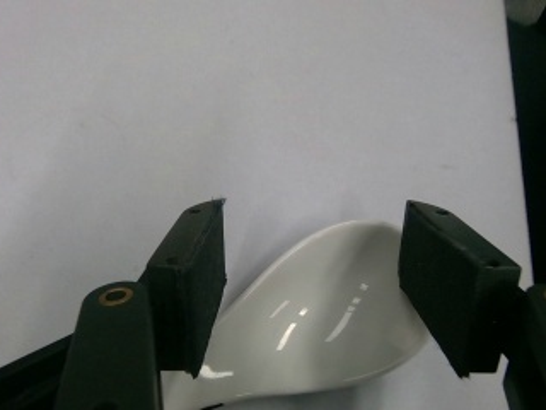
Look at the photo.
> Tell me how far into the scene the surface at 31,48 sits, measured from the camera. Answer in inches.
Maybe 6.1 inches.
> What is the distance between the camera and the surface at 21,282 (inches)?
It's roughly 4.5 inches from the lens.
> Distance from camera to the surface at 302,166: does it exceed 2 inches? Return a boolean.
true
